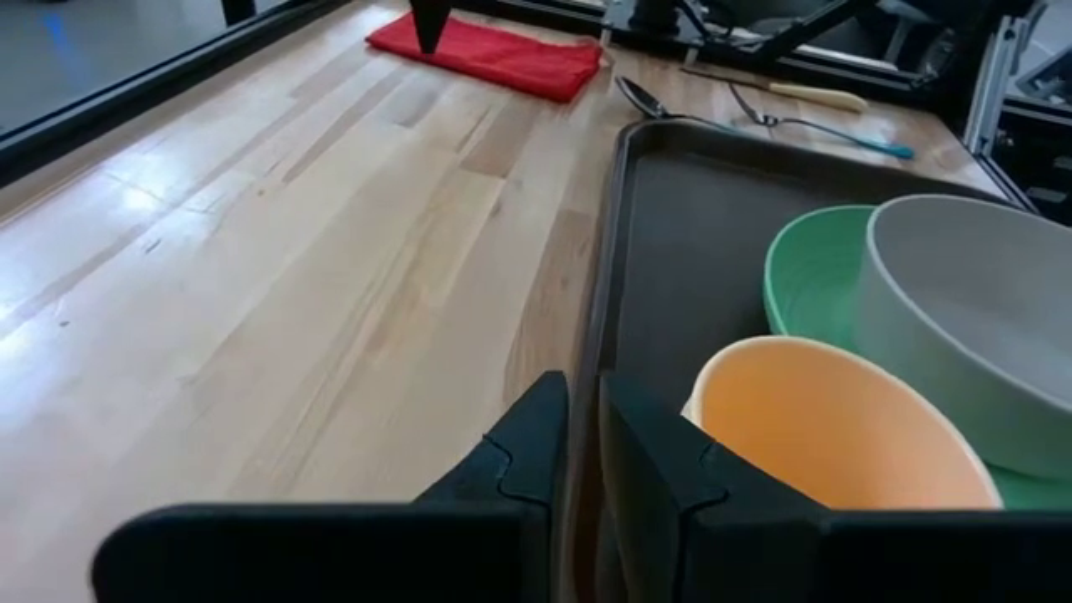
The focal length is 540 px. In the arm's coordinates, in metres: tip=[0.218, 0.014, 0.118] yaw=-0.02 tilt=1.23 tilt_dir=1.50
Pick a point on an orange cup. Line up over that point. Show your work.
Orange cup: pixel (831, 439)
Where the gripper would land: below the image
Offset right in the image ≈ 0.100 m
Offset up in the image ≈ 0.043 m
Image right, in the arm's axes = (cos(yaw), sin(yaw)) = (cos(-0.02), sin(-0.02)) = (1.000, -0.020)
Image up, in the arm's axes = (-sin(yaw), cos(yaw)) = (0.020, 1.000)
Move = offset right × image right + offset up × image up = 0.100 × (1.000, -0.020) + 0.043 × (0.020, 1.000) = (0.101, 0.041) m
New position = tip + move = (0.218, 0.014) + (0.101, 0.041) = (0.319, 0.055) m
Length of the move = √(0.101² + 0.041²) = 0.109 m
Lined up already (within 0.02 m)? 0.109 ≥ 0.02, so no
